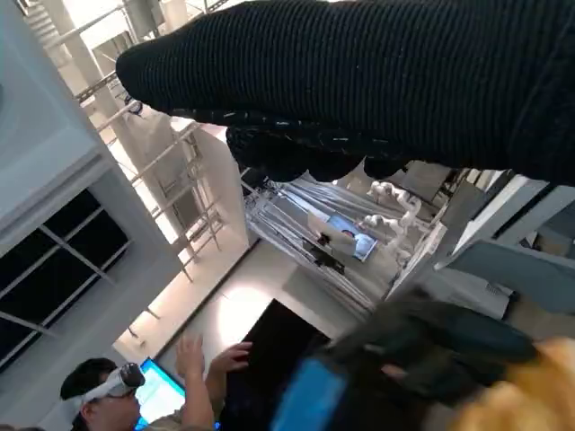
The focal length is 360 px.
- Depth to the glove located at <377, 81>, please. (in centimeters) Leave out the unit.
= 7.4
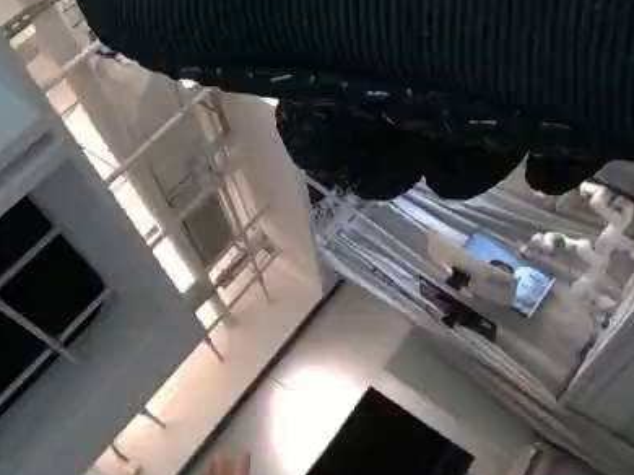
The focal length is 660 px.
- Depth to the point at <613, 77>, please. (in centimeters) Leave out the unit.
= 6.1
